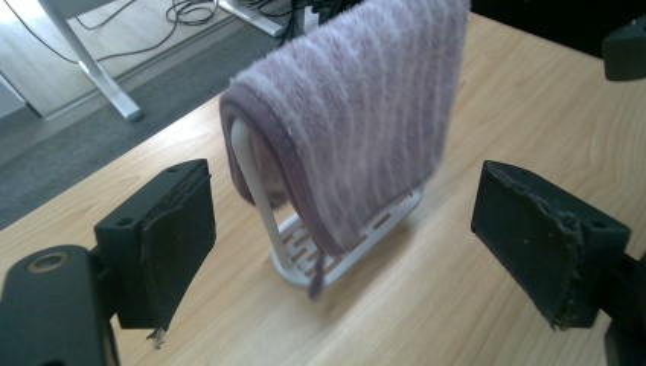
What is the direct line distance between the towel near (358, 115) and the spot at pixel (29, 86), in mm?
They're about 1828 mm apart.
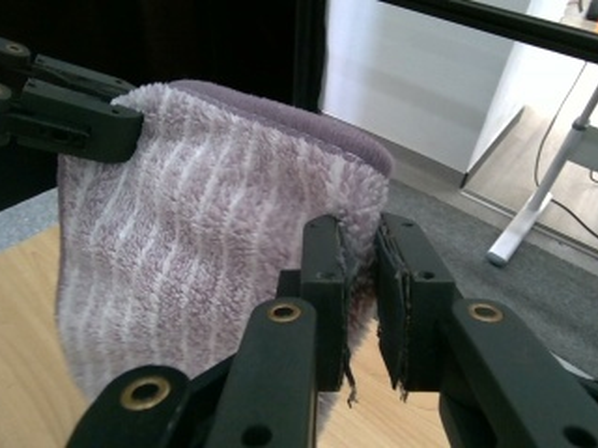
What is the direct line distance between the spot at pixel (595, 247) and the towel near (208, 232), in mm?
They're about 1708 mm apart.
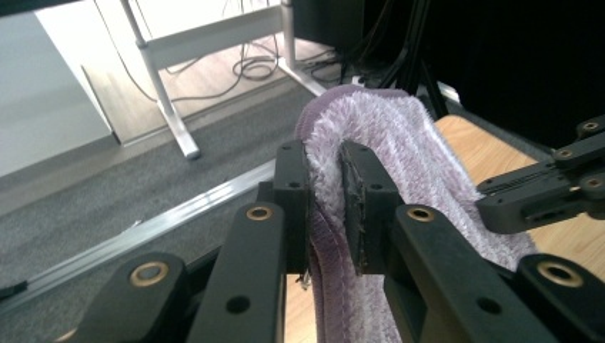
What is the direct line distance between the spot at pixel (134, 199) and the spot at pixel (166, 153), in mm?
They're about 267 mm apart.
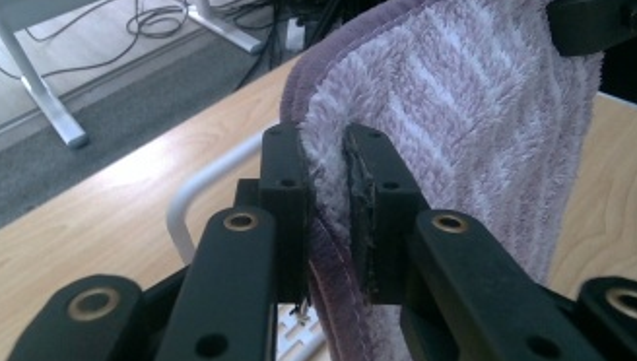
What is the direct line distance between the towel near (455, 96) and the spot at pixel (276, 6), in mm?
They're about 1859 mm apart.
